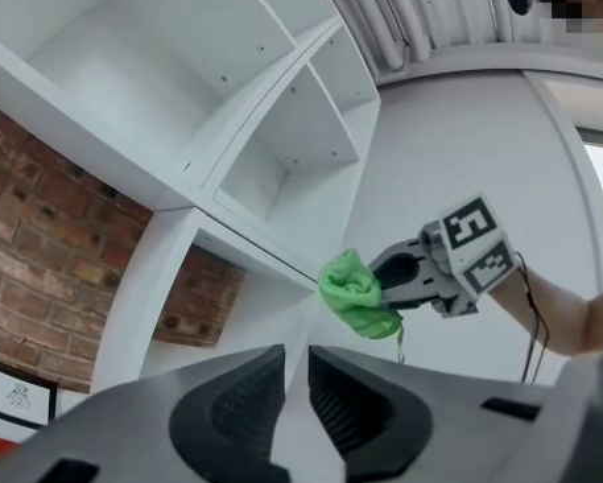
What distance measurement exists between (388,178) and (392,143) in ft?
0.839

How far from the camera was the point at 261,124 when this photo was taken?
470 millimetres

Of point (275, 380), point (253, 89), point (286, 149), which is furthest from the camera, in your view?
point (286, 149)

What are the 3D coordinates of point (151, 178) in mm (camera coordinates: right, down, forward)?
(-147, -63, 163)

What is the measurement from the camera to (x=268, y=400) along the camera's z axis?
3.33 inches

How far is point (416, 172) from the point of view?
0.792 metres

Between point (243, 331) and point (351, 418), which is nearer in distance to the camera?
point (351, 418)

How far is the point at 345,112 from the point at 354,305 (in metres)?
0.664

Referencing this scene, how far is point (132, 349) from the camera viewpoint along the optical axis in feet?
0.498

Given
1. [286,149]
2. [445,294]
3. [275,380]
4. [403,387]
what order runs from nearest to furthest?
[403,387] → [275,380] → [445,294] → [286,149]

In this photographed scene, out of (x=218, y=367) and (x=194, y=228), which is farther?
(x=194, y=228)

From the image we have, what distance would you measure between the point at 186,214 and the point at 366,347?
64.2 centimetres

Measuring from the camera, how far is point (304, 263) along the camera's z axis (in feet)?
1.124

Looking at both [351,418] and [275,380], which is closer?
[351,418]

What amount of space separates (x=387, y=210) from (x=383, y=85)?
1187 millimetres

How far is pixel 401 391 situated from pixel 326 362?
0.042m

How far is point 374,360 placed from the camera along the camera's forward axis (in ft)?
0.272

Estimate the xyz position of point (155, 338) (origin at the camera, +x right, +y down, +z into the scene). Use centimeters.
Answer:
(-36.0, 23.8, 39.2)

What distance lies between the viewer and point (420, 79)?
3.518 feet

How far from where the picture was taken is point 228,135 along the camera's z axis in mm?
211

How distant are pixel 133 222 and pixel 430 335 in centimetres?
84.9

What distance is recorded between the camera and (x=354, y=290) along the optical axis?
224 mm

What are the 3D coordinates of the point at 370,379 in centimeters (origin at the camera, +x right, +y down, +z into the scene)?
(2.7, 5.3, 6.5)
